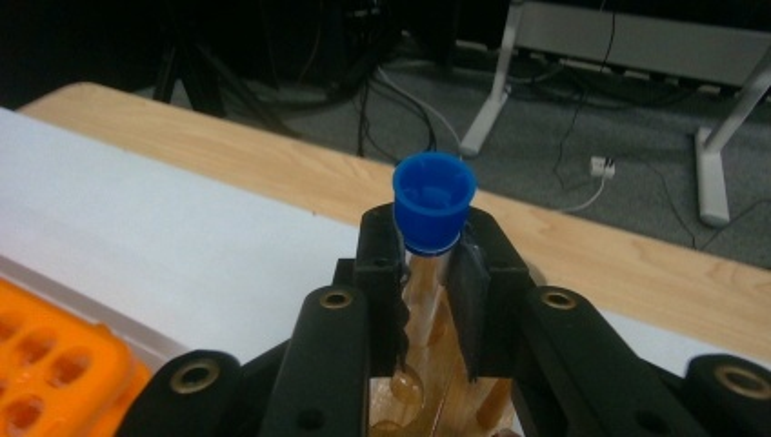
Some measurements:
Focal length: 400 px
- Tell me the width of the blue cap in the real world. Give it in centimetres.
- 1.2 centimetres
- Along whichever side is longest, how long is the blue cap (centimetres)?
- 1.9 centimetres
